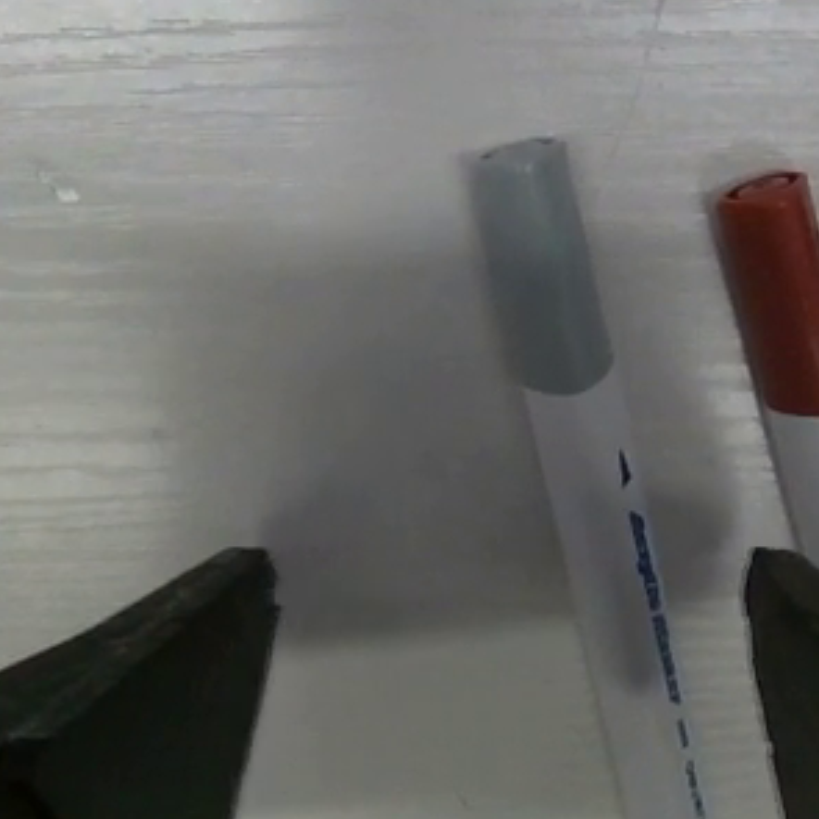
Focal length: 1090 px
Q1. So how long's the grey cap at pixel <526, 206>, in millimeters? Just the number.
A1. 32

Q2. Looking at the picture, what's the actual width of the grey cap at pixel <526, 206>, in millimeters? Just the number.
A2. 13

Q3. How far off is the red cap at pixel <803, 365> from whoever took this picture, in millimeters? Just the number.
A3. 143

